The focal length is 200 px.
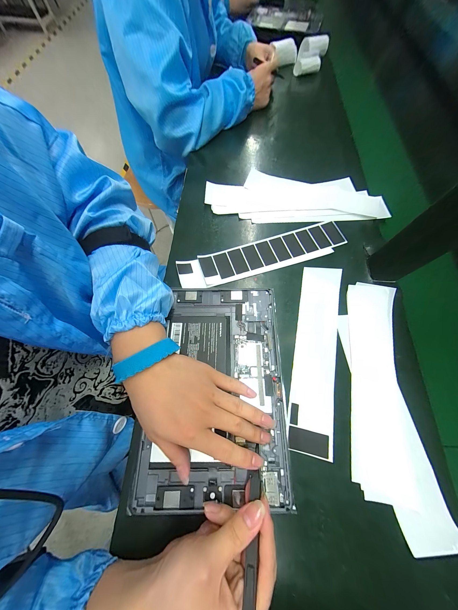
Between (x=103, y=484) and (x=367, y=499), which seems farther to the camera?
(x=103, y=484)

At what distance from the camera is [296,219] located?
1.253 ft

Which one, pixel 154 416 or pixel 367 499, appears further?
pixel 367 499

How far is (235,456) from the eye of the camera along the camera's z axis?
19.0 cm

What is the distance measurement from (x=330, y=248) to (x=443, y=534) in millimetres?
375

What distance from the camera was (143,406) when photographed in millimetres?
190

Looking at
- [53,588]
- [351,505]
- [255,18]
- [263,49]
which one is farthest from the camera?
[255,18]

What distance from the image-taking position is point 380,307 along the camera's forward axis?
304 mm

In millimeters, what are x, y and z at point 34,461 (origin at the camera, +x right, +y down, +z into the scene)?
(-163, 131, 165)

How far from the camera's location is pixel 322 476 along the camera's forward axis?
234 mm

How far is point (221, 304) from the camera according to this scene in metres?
0.290

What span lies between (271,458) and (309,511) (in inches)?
2.89

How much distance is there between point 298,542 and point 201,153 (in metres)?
0.702

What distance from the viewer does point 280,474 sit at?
21.7 cm

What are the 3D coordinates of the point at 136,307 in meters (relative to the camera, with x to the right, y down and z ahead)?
(-0.100, 0.002, 0.213)

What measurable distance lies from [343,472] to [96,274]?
1.212 feet

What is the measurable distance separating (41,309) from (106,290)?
5.2cm

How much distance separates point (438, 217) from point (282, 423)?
30.6cm

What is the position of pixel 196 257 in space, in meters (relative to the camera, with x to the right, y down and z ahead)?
(-0.057, -0.082, 0.342)

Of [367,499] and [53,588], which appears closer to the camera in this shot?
[53,588]

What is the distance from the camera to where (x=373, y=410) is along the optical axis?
0.261m

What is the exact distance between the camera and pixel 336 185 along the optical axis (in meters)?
0.416

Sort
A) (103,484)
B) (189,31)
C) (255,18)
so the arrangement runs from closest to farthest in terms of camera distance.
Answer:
(103,484) < (189,31) < (255,18)
